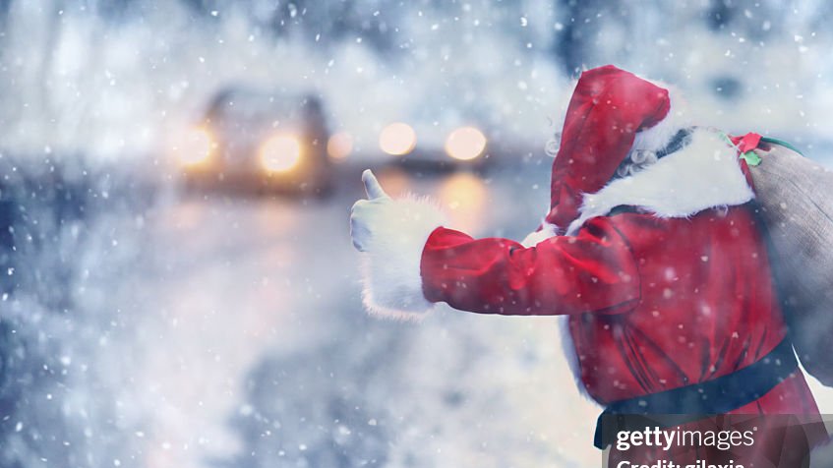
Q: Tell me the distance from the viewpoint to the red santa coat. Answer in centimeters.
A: About 273cm
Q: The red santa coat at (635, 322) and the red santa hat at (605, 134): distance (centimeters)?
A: About 40cm
